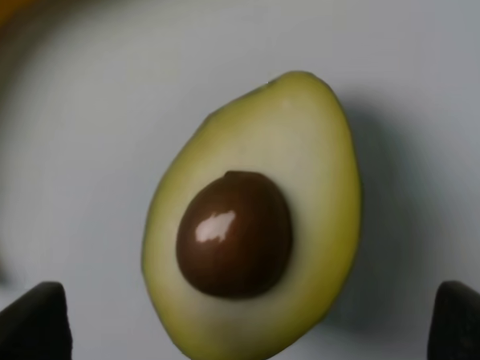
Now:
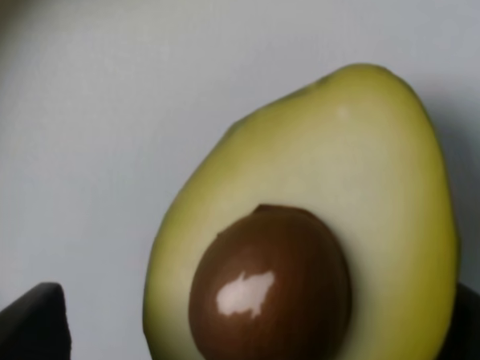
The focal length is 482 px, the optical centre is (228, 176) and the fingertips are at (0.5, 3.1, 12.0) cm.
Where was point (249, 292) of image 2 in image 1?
[217, 225]
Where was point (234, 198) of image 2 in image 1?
[209, 168]
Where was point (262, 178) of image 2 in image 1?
[229, 153]
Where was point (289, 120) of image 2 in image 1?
[248, 111]
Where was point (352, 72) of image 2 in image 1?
[291, 76]
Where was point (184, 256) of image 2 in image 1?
[172, 211]
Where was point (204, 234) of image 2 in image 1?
[187, 195]
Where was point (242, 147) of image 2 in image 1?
[214, 131]
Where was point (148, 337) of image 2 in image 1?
[144, 275]
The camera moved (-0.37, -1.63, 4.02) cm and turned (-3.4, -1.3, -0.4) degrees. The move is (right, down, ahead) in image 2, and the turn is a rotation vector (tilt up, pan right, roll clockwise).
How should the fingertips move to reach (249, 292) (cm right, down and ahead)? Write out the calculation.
Match in image 1: (217, 225)
Lens distortion: small
Without the rotation = (217, 225) rotated by (3.4, 1.3, 0.4) degrees = (228, 196)
Disparity in y = 196 − 292 = -96 px
Pixels from centre = 196 − 176 = 20 px
Depth = (focal length × move down − pixels from centre × move ahead) / disparity = (482 × (-1.63) − 20 × 4.02) / (-96) = (-785.66 − 80.4) / (-96) = -866.06 / (-96) = 9.0 cm
Right of the camera = (x − centre x) × depth / focal length = (249 − 228) × 9.0 / 482 = 0.4 cm
Down from the camera = (y − centre y) × depth / focal length = (292 − 176) × 9.0 / 482 = 2.2 cm
From the fingertips = (right, down, depth) − fingertips = (0.4, 2.2, 9.0) − (0.5, 3.1, 12.0) = (-0.1, -0.9, -3.0) cm
Between the fingers? no
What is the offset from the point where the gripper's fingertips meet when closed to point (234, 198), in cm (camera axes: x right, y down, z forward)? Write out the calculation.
Match in image 1: (209, 168)
Lens distortion: small
Without the rotation = (209, 168) rotated by (3.4, 1.3, 0.4) degrees = (220, 139)
Disparity in y = 139 − 198 = -59 px
Pixels from centre = 139 − 176 = -37 px
Depth = (focal length × move down − pixels from centre × move ahead) / disparity = (482 × (-1.63) − (-37) × 4.02) / (-59) = (-785.66 − (-148.74)) / (-59) = -636.92 / (-59) = 10.8 cm
Right of the camera = (x − centre x) × depth / focal length = (234 − 228) × 10.8 / 482 = 0.1 cm
Down from the camera = (y − centre y) × depth / focal length = (198 − 176) × 10.8 / 482 = 0.5 cm
From the fingertips = (right, down, depth) − fingertips = (0.1, 0.5, 10.8) − (0.5, 3.1, 12.0) = (-0.4, -2.6, -1.2) cm
Between the fingers? no
